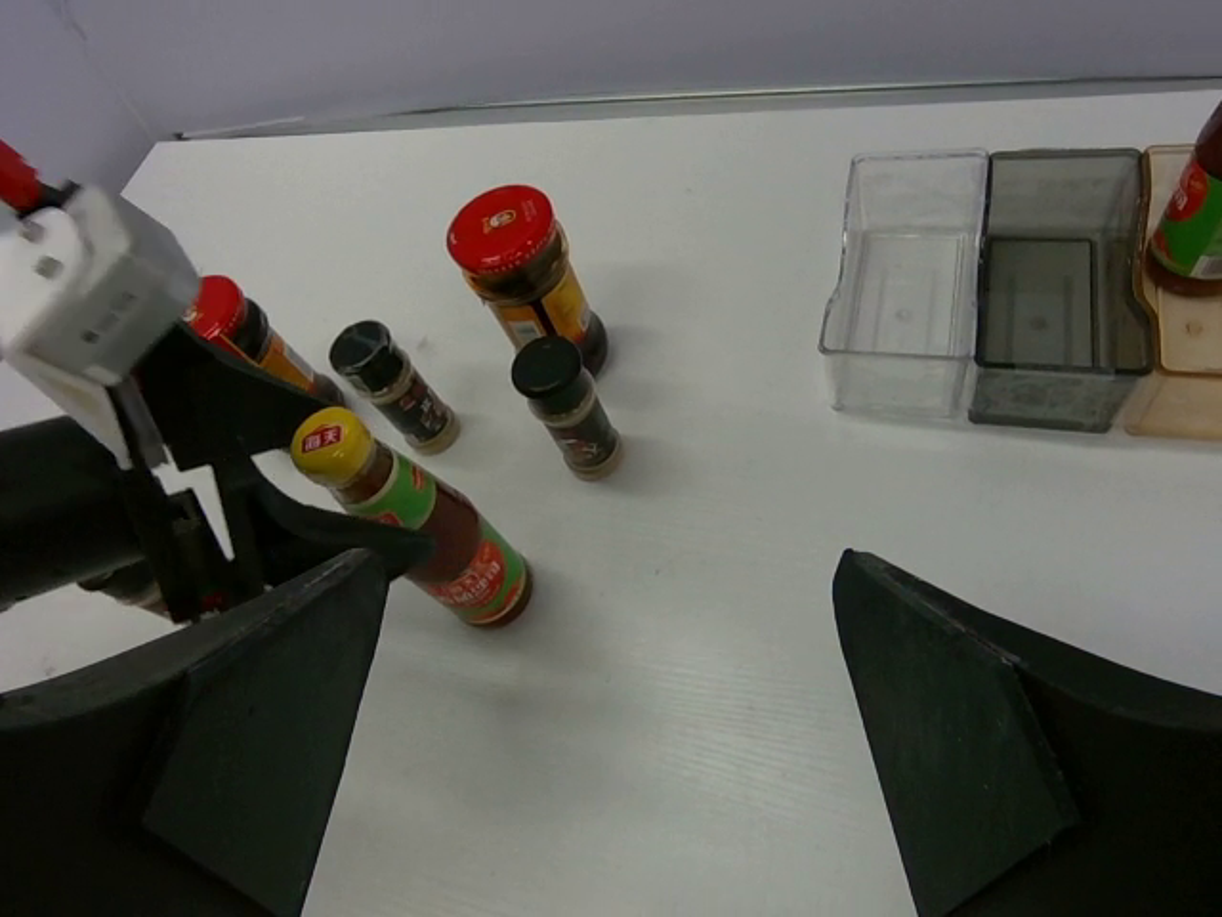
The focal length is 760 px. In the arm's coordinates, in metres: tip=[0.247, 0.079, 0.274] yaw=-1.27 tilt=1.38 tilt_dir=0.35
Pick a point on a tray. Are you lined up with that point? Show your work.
Tray: pixel (907, 287)
Going straight down, the gripper lands at: (752, 759)
Gap right in the picture ≈ 0.130 m
Gap up in the picture ≈ 0.287 m
Picture right, in the arm's axes = (cos(yaw), sin(yaw)) = (cos(-1.27), sin(-1.27)) = (0.296, -0.955)
Picture up, in the arm's axes = (-sin(yaw), cos(yaw)) = (0.955, 0.296)
Move = gap right × picture right + gap up × picture up = 0.130 × (0.296, -0.955) + 0.287 × (0.955, 0.296) = (0.313, -0.039) m
Goal = tip + move = (0.247, 0.079) + (0.313, -0.039) = (0.560, 0.040) m
Distance to move = √(0.313² + (-0.039)²) = 0.315 m
Lined up (within 0.02 m)? 0.315 ≥ 0.02, so no
